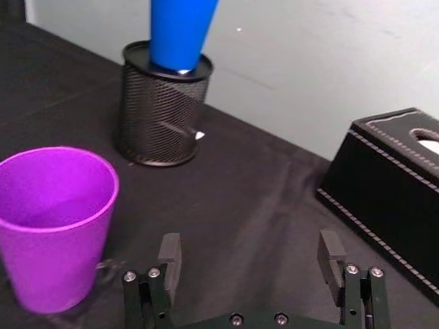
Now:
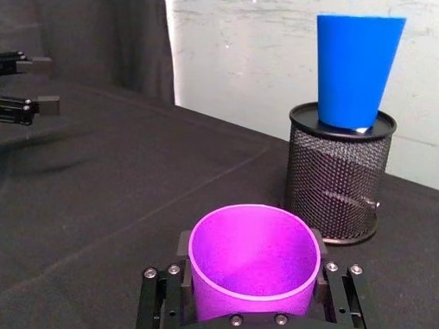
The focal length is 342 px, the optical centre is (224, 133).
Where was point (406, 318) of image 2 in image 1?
[197, 220]
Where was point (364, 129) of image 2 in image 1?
[185, 71]
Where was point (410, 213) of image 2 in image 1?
[226, 143]
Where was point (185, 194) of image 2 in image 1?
[18, 118]
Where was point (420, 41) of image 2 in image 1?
out of view
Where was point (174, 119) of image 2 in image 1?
[17, 36]
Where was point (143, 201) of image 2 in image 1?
out of view
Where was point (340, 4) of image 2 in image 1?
out of view
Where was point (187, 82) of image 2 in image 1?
out of view
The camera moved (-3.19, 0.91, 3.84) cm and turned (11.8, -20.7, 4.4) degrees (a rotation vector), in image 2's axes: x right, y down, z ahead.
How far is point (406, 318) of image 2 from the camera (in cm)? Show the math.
In image 1: (197, 220)
Lens distortion: small
With the camera's turn undone = (197, 220) rotated by (-11.8, 20.7, -4.4) degrees = (337, 304)
Parallax in x = 337 − 406 = -69 px
Pixels from centre = 337 − 224 = 113 px
Depth = (focal length × move right − pixels from centre × move ahead) ÷ parallax = (342 × (-3.19) − 113 × 3.84) ÷ (-69) = (-1090.98 − 433.92) ÷ (-69) = -1524.9 ÷ (-69) = 22.1 cm
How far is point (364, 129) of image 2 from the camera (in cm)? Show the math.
In image 1: (185, 71)
Lens distortion: small
With the camera's turn undone = (185, 71) rotated by (-11.8, 20.7, -4.4) degrees = (308, 141)
Parallax in x = 308 − 364 = -56 px
Pixels from centre = 308 − 224 = 84 px
Depth = (focal length × move right − pixels from centre × move ahead) ÷ parallax = (342 × (-3.19) − 84 × 3.84) ÷ (-56) = (-1090.98 − 322.56) ÷ (-56) = -1413.54 ÷ (-56) = 25.2 cm
